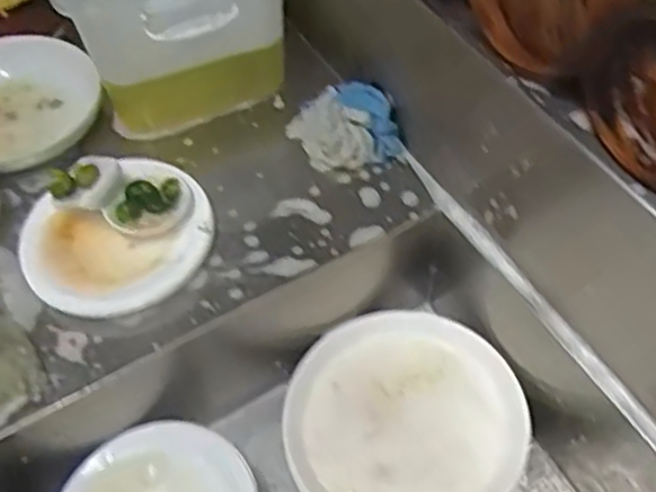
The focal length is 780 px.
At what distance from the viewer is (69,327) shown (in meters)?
0.785

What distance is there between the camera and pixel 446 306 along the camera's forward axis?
3.365ft

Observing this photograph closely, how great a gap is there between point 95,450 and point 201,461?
4.38 inches

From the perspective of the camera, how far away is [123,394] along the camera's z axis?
2.538 feet

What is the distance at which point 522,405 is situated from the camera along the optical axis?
82.7 centimetres

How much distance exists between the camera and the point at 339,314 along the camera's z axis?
899 millimetres

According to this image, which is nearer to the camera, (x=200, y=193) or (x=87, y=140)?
(x=200, y=193)

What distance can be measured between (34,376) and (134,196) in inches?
8.34

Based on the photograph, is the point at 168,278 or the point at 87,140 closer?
the point at 168,278

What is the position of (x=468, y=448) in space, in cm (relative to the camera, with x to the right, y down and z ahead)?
(14.7, 21.2, 81.4)

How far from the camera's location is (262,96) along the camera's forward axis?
95.9 cm

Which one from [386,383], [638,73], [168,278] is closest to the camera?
[638,73]

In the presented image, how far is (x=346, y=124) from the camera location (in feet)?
2.931

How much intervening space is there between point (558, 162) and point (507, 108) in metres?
0.090

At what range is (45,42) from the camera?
0.991 m

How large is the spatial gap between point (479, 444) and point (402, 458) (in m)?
0.082

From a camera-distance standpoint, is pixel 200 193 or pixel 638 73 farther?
pixel 200 193

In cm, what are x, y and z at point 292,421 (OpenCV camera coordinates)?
(-3.8, 19.2, 86.2)

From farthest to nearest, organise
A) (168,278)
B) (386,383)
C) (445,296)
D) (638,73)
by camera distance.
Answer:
(445,296) → (386,383) → (168,278) → (638,73)

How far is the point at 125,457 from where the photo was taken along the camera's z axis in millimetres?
803

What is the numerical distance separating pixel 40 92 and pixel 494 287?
615 millimetres

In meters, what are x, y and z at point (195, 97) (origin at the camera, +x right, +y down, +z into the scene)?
(-0.156, -0.176, 0.928)

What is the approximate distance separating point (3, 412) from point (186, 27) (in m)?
0.417
